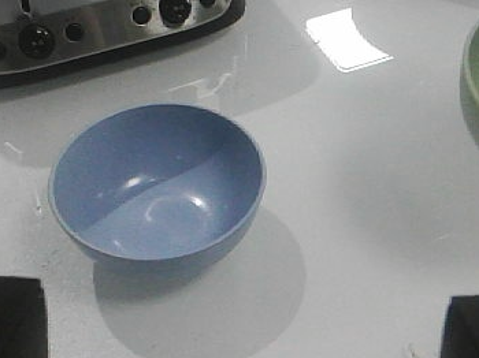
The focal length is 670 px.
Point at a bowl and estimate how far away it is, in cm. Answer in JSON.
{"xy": [156, 187], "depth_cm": 47.8}
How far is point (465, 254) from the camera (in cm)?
44.7
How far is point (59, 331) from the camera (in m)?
0.41
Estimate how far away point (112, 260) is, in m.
0.38
